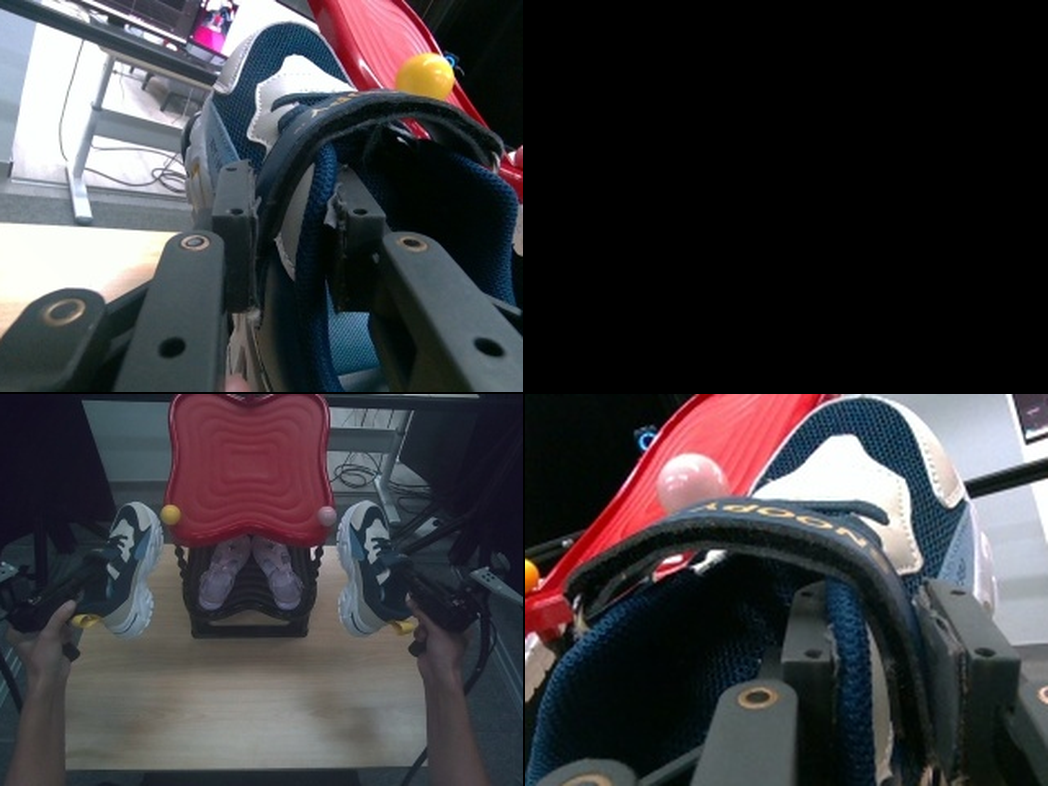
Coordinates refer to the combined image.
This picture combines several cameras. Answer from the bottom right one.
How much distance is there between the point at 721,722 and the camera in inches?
2.57

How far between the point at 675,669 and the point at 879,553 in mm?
61

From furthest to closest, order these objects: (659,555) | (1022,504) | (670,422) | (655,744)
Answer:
1. (1022,504)
2. (670,422)
3. (655,744)
4. (659,555)

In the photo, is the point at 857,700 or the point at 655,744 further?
the point at 655,744

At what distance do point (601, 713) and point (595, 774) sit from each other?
1.74 inches

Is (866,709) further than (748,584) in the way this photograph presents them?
No

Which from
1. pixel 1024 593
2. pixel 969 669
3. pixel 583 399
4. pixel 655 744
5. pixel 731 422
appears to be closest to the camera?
pixel 969 669

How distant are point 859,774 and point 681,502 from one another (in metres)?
0.154

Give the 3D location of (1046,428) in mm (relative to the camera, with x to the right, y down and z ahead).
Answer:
(802, -498, 1410)

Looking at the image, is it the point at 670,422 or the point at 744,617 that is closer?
the point at 744,617

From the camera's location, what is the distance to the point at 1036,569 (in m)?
1.582

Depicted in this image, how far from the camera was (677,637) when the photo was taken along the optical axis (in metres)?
0.117

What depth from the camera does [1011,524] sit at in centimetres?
156.9

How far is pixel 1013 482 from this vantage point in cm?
99.2

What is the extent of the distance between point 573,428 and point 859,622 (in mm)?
1468

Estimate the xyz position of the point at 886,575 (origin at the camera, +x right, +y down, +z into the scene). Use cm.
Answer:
(1.8, -0.3, 8.4)

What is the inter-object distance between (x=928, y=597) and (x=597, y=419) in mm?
1505

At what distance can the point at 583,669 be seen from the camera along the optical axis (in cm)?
9.7

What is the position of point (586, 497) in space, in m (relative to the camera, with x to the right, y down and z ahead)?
(-0.539, -0.250, 1.372)

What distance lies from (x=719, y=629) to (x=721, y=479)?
10.3 cm

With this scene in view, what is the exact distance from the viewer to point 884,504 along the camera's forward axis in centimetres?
13.5

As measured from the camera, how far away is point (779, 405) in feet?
1.085

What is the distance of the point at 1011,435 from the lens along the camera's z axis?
1.469m
